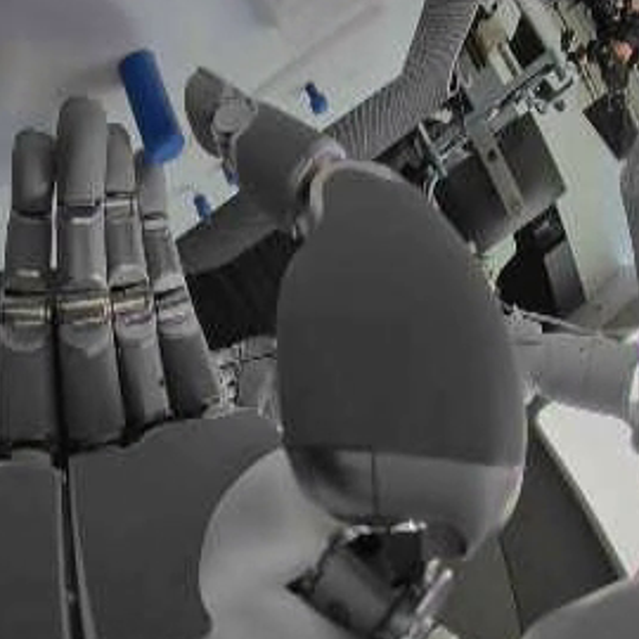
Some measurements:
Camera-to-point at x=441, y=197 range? 126.6 centimetres
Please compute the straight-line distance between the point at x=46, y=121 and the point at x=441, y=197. 137.4 centimetres
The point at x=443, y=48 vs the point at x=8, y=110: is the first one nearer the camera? no
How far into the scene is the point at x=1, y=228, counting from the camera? 12.5 centimetres
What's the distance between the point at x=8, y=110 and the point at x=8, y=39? 3.1 centimetres
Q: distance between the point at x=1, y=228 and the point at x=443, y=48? 48.7 centimetres
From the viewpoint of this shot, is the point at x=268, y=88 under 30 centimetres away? yes
